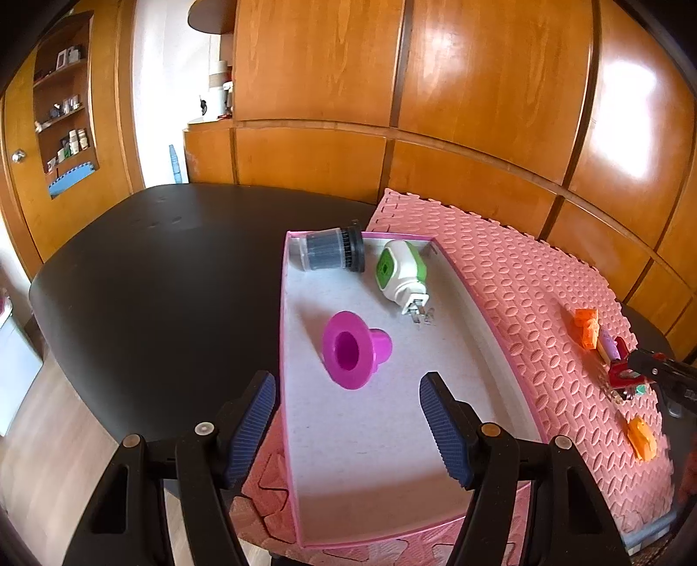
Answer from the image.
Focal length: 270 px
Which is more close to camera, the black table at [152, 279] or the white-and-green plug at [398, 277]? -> The white-and-green plug.
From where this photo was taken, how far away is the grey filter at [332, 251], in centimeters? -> About 26.7 centimeters.
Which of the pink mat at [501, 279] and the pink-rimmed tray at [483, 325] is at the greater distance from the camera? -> The pink mat.
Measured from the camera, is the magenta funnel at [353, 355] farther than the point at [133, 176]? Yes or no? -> No.
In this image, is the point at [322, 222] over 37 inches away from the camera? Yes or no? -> No.
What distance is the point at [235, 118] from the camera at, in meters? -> About 0.494 meters.
